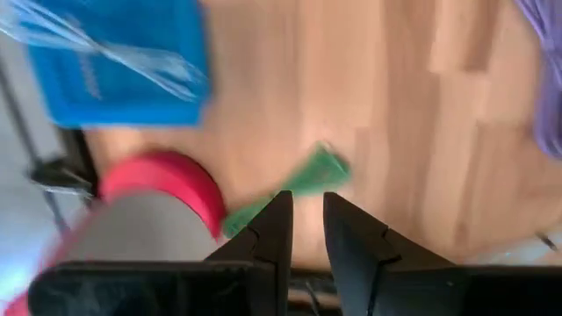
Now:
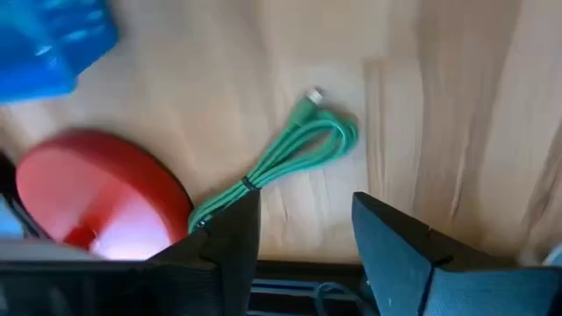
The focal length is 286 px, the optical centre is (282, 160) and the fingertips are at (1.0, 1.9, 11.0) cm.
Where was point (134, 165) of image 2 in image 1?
[198, 177]
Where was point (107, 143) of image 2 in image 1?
[182, 160]
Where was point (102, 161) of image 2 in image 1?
[179, 172]
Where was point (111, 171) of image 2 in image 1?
[183, 179]
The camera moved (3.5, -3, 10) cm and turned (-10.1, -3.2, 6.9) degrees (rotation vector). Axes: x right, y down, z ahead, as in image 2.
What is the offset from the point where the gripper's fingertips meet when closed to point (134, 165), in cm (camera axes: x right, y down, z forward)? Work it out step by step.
Match in image 1: (198, 177)
Lens distortion: small
Without the rotation = (198, 177) rotated by (10.1, 3.2, -6.9) degrees = (215, 136)
Disparity in x = 215 - 134 = 81 px
Pixels from centre = 215 - 282 = -67 px
Depth = (focal length * move right - pixels from centre * move ahead) / disparity = (286 * 3.5 - (-67) * 10) / 81 = (1001 - (-670)) / 81 = 1671 / 81 = 20.6 cm
Right of the camera ~ -10.8 cm
Down from the camera ~ 0.3 cm
Offset = (right, down, depth) - fingertips = (-10.8, 0.3, 20.6) - (1.0, 1.9, 11.0) = (-11.8, -1.6, 9.6) cm
Between the fingers? no
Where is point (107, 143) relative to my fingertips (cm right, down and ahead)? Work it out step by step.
Match in image 1: (182, 160)
Lens distortion: small
Without the rotation = (182, 160) rotated by (10.1, 3.2, -6.9) degrees = (196, 121)
Disparity in x = 196 - 107 = 89 px
Pixels from centre = 196 - 282 = -86 px
Depth = (focal length * move right - pixels from centre * move ahead) / disparity = (286 * 3.5 - (-86) * 10) / 89 = (1001 - (-860)) / 89 = 1861 / 89 = 20.9 cm
Right of the camera ~ -13.0 cm
Down from the camera ~ -1.3 cm
Offset = (right, down, depth) - fingertips = (-13.0, -1.3, 20.9) - (1.0, 1.9, 11.0) = (-14.0, -3.2, 9.9) cm
Between the fingers? no
